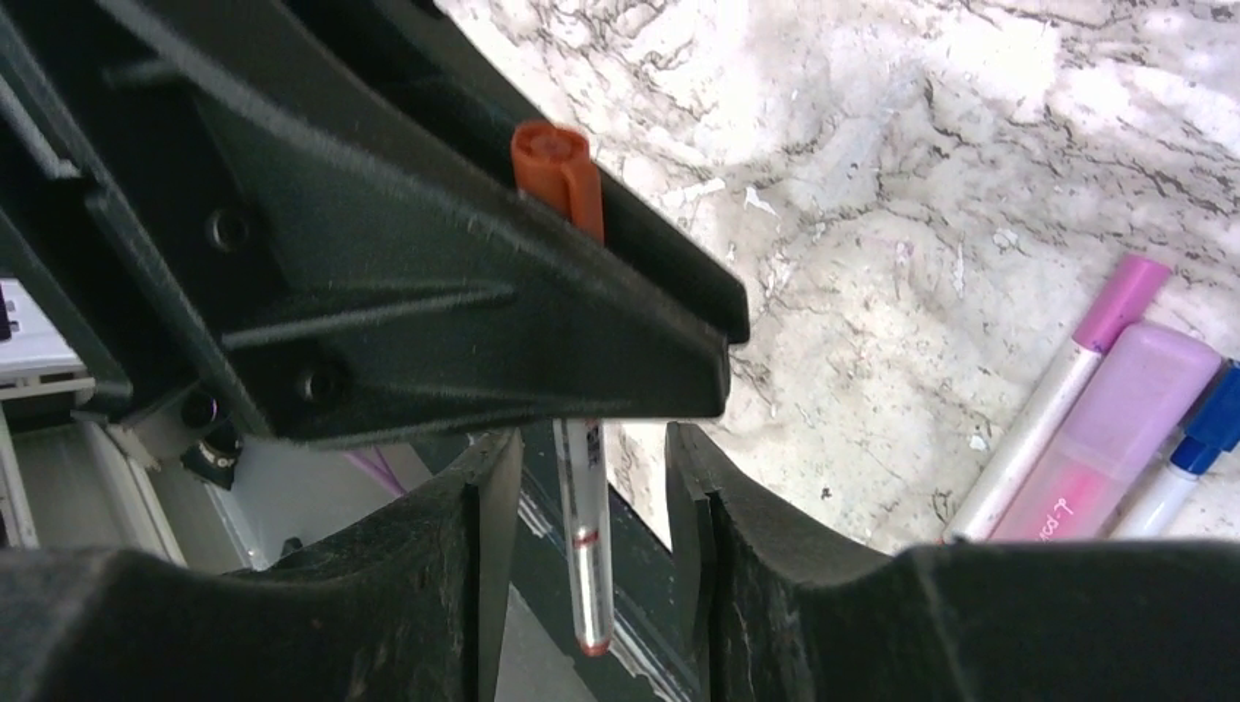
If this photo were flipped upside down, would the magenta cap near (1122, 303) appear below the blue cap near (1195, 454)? Yes.
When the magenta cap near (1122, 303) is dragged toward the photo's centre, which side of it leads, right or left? Left.
